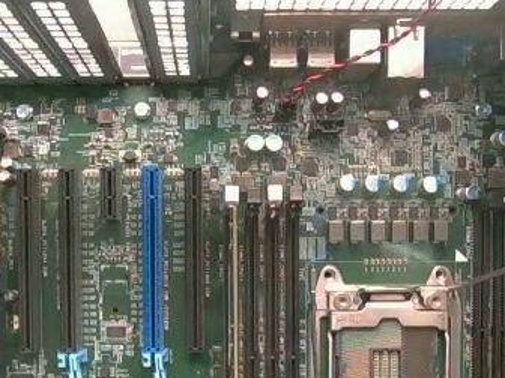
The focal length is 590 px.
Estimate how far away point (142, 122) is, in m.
0.29
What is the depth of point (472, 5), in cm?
25.3
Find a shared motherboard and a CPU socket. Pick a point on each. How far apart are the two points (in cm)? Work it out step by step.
Shared motherboard: at (149, 311), depth ≈ 28.7 cm
CPU socket: at (387, 341), depth ≈ 29.4 cm
Gap across the image ≈ 11.8 cm
Depth gap = 29.4 - 28.7 = 0.7 cm
Straight-line distance = √(gap across the image² + depth gap²) = √(11.8² + 0.7²) = 11.8 cm
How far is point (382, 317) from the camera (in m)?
0.29
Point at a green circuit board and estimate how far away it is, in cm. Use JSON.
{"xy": [83, 129], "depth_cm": 29.4}
